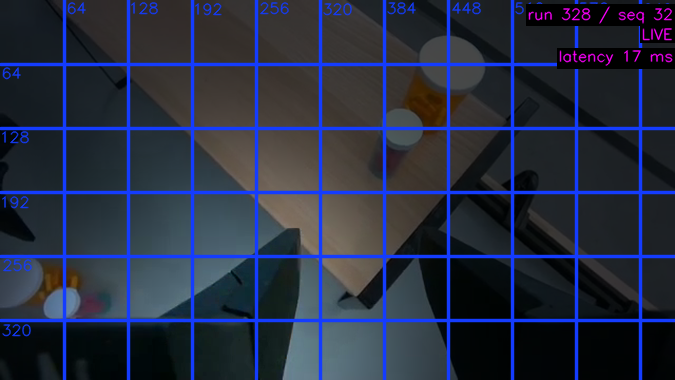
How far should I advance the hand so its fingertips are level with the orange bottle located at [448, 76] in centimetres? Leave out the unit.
13.8
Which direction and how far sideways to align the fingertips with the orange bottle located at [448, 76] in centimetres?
6.3 right
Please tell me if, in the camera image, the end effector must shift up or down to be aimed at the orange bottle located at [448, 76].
up
